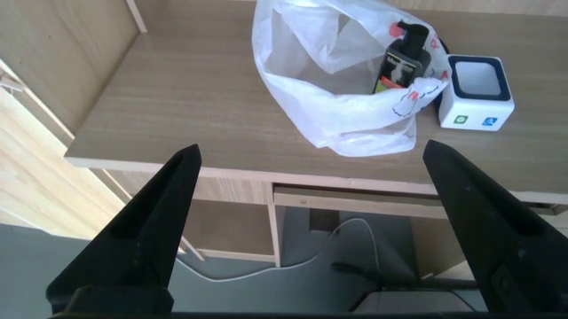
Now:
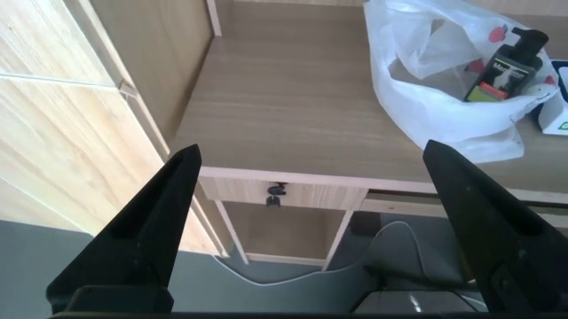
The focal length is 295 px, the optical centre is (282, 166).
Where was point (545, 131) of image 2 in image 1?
[442, 125]
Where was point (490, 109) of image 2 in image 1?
[359, 101]
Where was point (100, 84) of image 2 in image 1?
out of view
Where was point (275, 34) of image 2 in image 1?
[201, 30]
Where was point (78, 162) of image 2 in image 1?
out of view
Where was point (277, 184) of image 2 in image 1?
hidden
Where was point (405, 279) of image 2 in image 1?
[359, 276]
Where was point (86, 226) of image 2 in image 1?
[36, 222]
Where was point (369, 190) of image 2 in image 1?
[274, 184]
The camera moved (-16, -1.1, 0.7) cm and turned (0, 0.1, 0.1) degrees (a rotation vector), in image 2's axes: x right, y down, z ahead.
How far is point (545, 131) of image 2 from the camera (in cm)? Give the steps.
Same point in image 1: (442, 125)
Lens distortion: small
Corrected for the turn = (442, 125) rotated by (0, -0.1, -0.1) degrees = (441, 125)
Shift in x = 441 - 545 = -104 px
Pixels from centre = 441 - 282 = 159 px
Depth = (focal length * move right - pixels from centre * move ahead) / shift = (295 * (-16) - 159 * 0.7) / (-104) = (-4720 - 111.3) / (-104) = -4831.3 / (-104) = 46.5 cm
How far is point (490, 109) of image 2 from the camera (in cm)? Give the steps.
Same point in image 1: (359, 101)
Lens distortion: small
Corrected for the turn = (359, 101) rotated by (0, -0.1, -0.1) degrees = (358, 101)
Shift in x = 358 - 490 = -132 px
Pixels from centre = 358 - 282 = 76 px
Depth = (focal length * move right - pixels from centre * move ahead) / shift = (295 * (-16) - 76 * 0.7) / (-132) = (-4720 - 53.2) / (-132) = -4773.2 / (-132) = 36.2 cm
